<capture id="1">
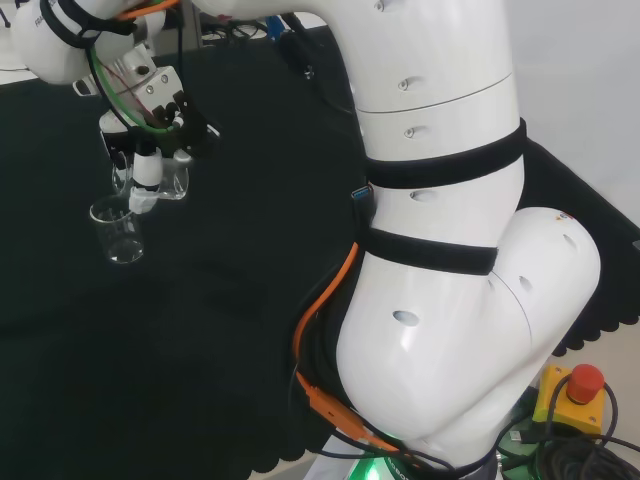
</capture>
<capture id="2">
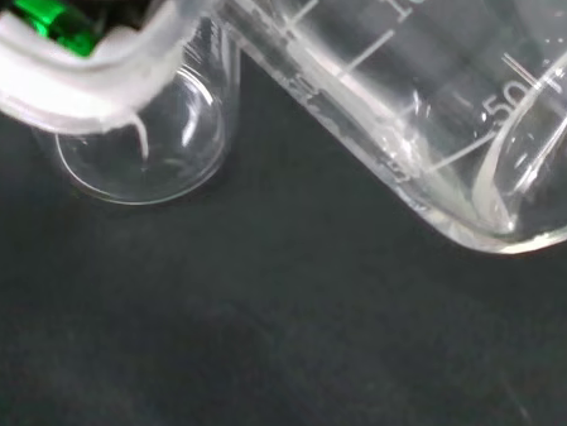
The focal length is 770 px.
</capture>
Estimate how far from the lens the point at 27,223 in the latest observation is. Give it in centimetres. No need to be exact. Around 23 centimetres.
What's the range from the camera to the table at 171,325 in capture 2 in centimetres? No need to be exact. Around 22 centimetres.
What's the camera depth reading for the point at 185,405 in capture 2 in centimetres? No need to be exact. Around 21 centimetres.
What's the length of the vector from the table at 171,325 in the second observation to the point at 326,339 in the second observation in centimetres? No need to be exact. Around 4 centimetres.
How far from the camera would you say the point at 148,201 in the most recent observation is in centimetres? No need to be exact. Around 24 centimetres.
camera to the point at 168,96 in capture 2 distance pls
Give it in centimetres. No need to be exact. Around 25 centimetres.
